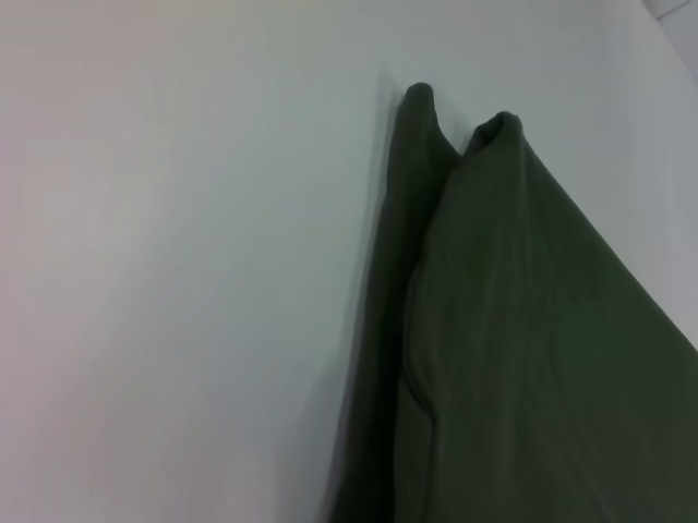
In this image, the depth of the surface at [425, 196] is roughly 28.0 cm.
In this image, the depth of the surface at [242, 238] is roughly 20.4 cm.
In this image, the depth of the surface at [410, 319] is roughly 22.6 cm.
